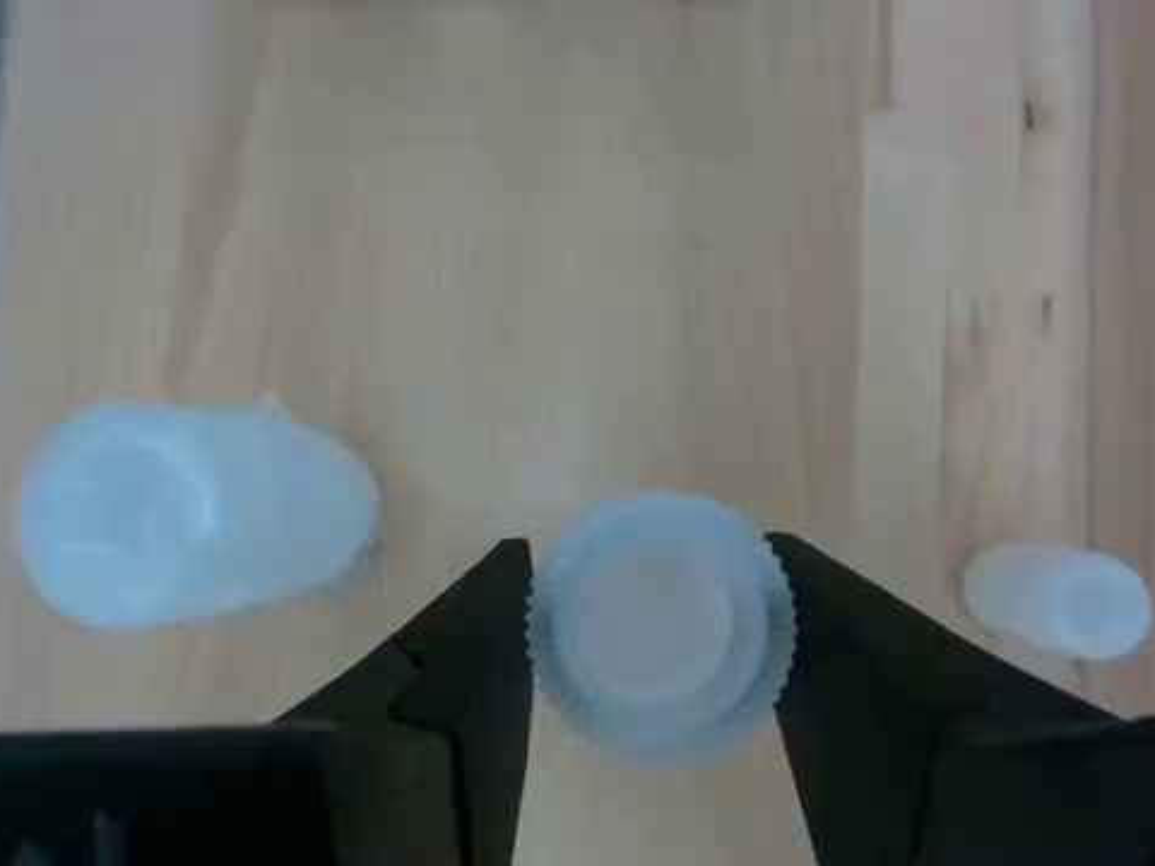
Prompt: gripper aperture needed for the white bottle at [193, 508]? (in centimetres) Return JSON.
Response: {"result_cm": 3.1}

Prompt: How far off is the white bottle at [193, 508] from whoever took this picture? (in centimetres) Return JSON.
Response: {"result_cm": 10.6}

